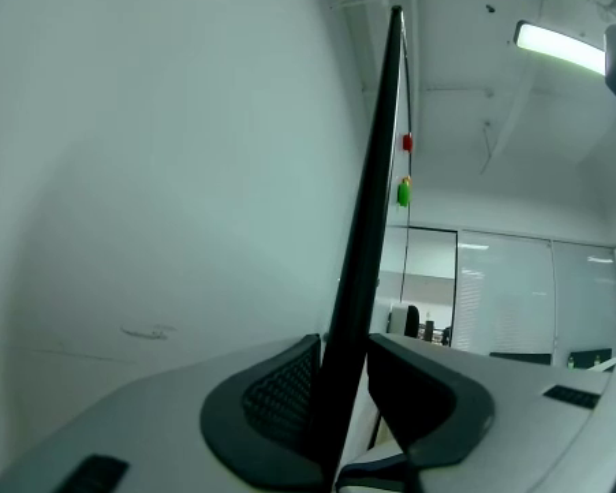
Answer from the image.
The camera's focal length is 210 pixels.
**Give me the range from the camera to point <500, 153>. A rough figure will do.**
About 2.0 meters.

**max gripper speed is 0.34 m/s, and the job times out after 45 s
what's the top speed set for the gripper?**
0.34 m/s

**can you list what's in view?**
there's a gripper with black fingers, a long black bar, a pale wall or board, small red and green items, glass panels and a ceiling light.

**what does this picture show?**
a gripper's black fingers are around a long dark bar or edge next to a pale surface, in a white room with glass panels.

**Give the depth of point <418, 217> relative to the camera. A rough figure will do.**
About 2.3 meters.

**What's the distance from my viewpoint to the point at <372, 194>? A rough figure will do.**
About 0.1 meters.

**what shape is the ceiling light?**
it's a long, narrow bar with rounded corners.

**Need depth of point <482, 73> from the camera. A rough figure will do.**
About 1.2 meters.

